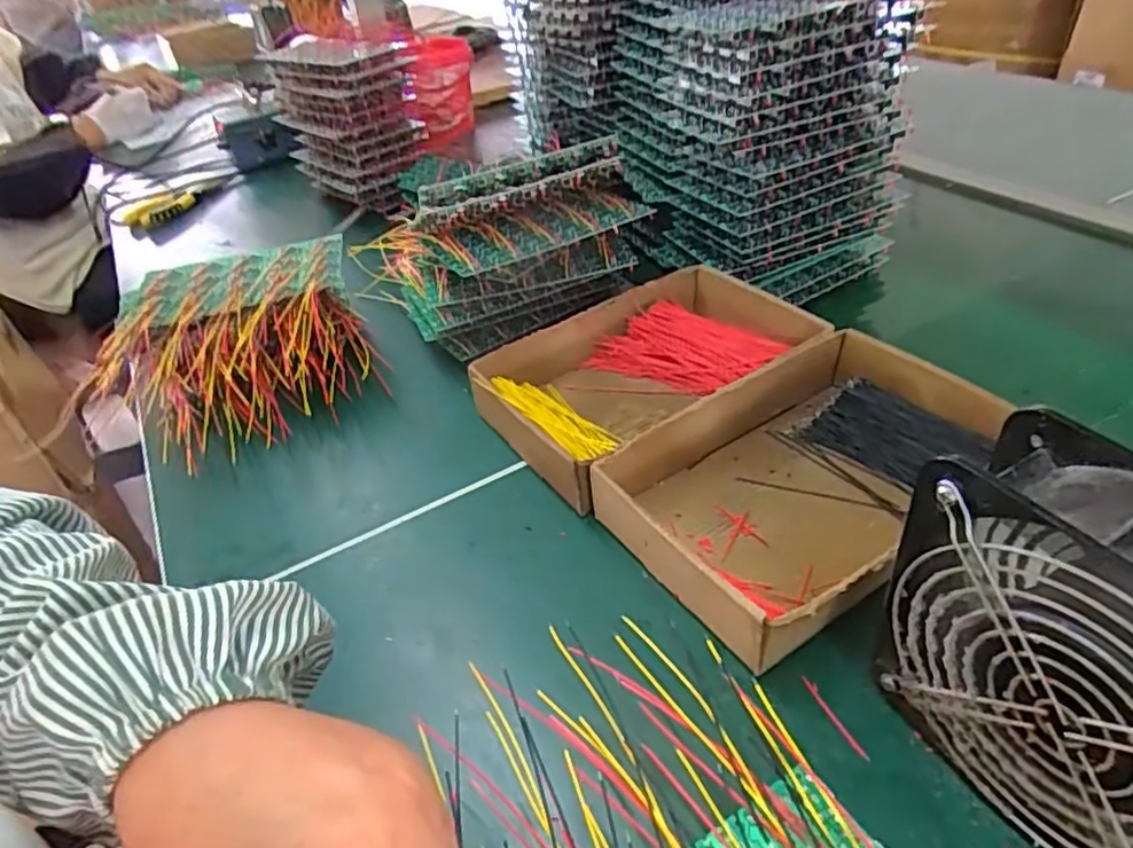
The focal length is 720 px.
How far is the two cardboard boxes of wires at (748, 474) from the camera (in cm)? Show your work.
Endpoints: (582, 312), (882, 584)
Real size ≈ 27.4 cm
Size in pixels = √((882 − 582)² + (584 − 312)²) = 405 px
Distance = focal length × real size ÷ size in pixels = 720 × 27.4 ÷ 405 = 48.7 cm
